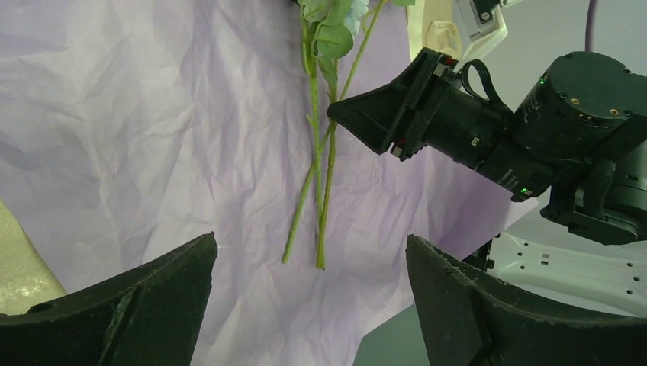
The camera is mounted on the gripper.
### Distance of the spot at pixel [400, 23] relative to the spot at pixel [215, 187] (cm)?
41.4 centimetres

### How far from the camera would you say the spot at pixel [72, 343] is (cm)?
6.2 centimetres

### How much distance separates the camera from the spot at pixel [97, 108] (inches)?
7.7 inches

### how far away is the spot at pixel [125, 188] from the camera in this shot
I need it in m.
0.217 metres

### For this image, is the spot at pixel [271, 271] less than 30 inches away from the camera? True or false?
true

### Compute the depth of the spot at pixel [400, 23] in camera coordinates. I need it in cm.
51.9 centimetres

